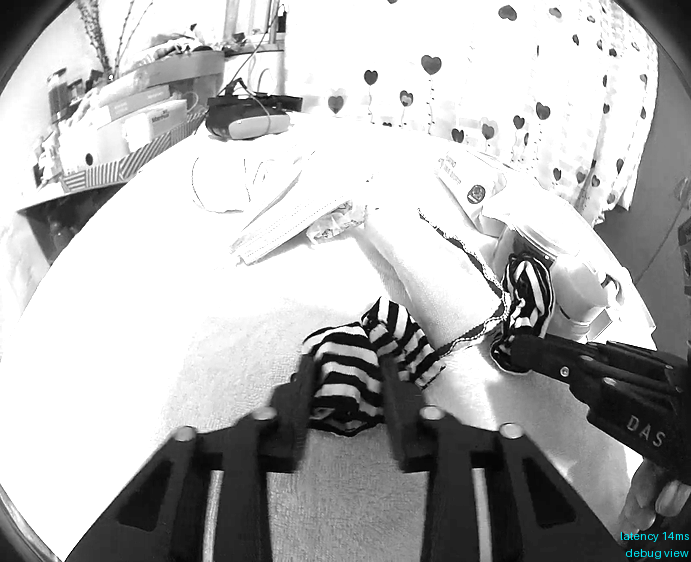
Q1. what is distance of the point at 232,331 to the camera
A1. Roughly 13.9 cm from the viewpoint.

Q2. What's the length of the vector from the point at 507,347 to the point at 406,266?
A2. They're about 7.9 cm apart.

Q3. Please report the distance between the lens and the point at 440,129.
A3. Depth: 63.9 cm.

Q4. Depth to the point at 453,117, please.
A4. It's about 58.3 cm away.

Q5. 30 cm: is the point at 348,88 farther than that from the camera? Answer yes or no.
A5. Yes

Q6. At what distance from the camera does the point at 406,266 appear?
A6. Approximately 14.9 cm.

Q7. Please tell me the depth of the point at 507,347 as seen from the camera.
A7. 13.5 cm or so.

